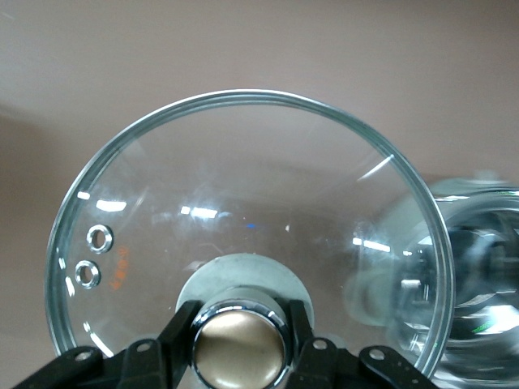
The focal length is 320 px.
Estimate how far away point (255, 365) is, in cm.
12.7
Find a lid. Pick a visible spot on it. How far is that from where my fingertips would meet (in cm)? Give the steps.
Where the fingertips would meet: at (242, 316), depth ≈ 16.4 cm
Lid: at (141, 239), depth ≈ 19.8 cm
Ahead = object depth - fingertip depth = 19.8 - 16.4 = 3.4 cm
Right of the fingertips ≈ -6.6 cm
Down from the fingertips ≈ -3.6 cm
Distance = sqrt(ahead^2 + right^2 + down^2) = sqrt(3.4^2 + (-6.6)^2 + (-3.6)^2) = 8.3 cm
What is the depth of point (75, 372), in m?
0.099
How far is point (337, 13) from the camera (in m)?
0.434
